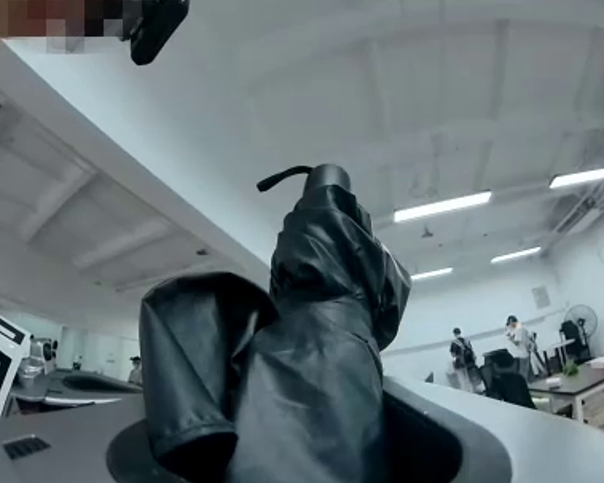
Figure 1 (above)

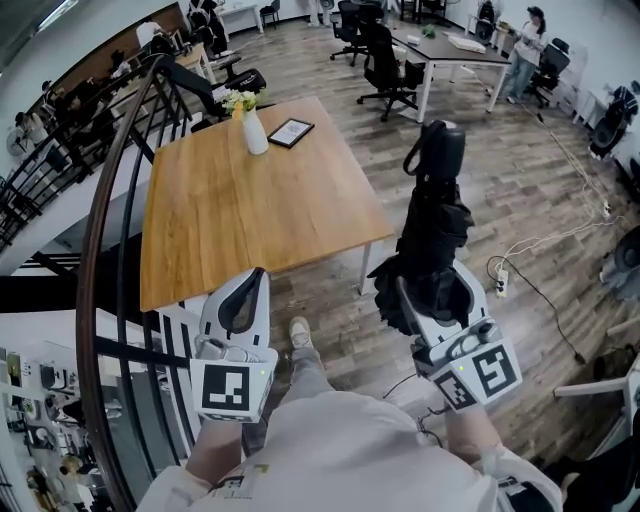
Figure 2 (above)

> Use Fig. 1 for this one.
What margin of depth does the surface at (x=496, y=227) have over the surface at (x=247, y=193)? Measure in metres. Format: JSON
{"estimate_m": 2.20}
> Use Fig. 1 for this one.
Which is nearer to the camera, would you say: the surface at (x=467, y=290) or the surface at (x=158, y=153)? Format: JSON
{"estimate": "surface at (x=158, y=153)"}
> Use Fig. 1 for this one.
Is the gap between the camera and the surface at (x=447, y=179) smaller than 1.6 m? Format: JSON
{"estimate": false}
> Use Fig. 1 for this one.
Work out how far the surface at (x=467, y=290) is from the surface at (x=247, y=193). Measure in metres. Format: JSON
{"estimate_m": 5.80}
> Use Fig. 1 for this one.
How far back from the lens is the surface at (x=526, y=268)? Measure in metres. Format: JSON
{"estimate_m": 4.74}
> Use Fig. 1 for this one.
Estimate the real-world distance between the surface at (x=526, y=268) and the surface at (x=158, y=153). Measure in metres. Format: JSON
{"estimate_m": 7.52}
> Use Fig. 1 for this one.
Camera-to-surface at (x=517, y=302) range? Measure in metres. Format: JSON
{"estimate_m": 4.58}
